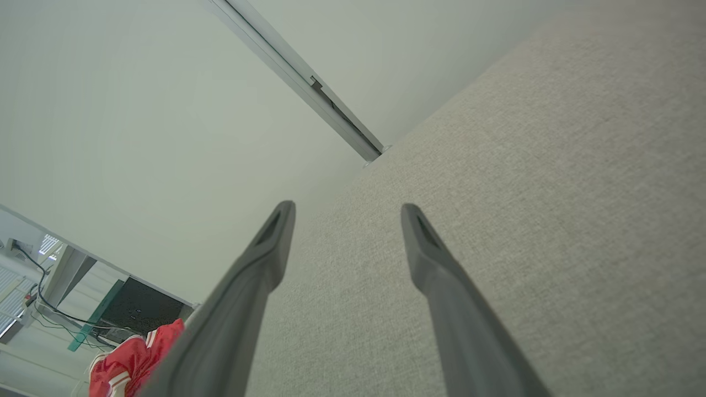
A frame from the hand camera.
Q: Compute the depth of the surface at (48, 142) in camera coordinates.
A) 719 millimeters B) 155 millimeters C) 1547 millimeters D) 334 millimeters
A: A)
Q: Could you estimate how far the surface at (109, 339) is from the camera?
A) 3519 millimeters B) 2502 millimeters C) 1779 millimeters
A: C)
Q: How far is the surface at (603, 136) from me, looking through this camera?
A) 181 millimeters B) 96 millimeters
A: A)
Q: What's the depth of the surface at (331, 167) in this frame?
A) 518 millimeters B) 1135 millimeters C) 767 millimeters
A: C)
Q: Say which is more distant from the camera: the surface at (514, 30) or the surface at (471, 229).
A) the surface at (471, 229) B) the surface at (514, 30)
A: B)
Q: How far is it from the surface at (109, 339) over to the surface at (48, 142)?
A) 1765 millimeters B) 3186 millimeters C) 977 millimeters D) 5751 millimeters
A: A)
